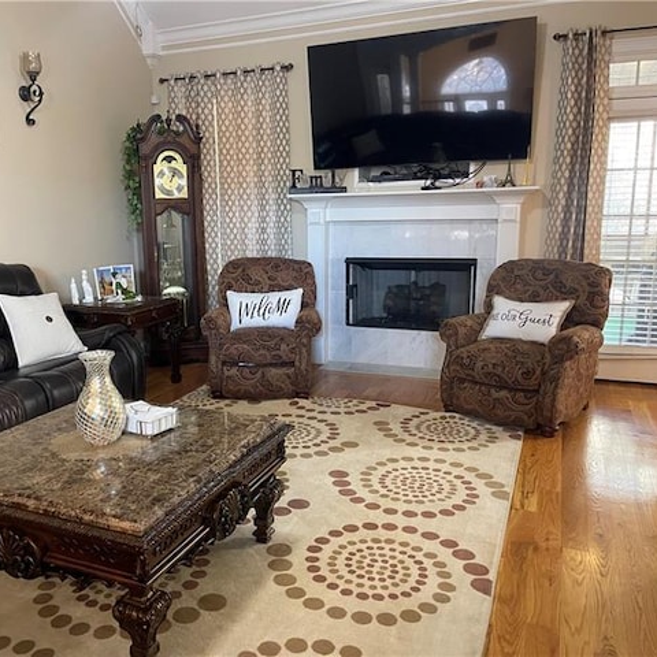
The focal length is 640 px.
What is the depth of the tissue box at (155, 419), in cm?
231.1
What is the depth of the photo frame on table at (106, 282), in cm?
471.9
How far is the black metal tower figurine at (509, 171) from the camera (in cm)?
459.6
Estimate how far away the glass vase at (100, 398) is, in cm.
218.0
